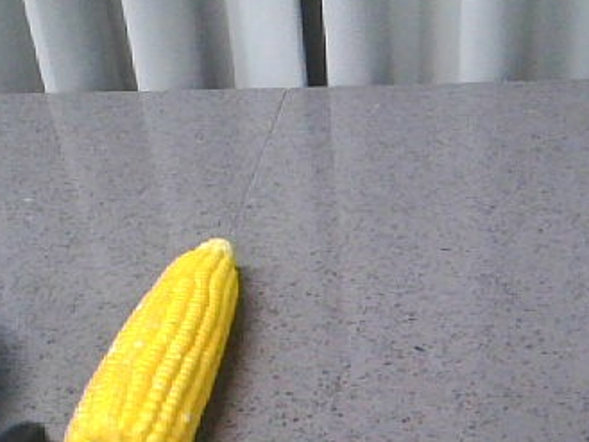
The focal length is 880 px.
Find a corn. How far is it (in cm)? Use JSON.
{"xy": [140, 407], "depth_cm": 36.0}
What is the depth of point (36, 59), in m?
0.82
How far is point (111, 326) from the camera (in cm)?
48.7
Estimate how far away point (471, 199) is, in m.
0.58
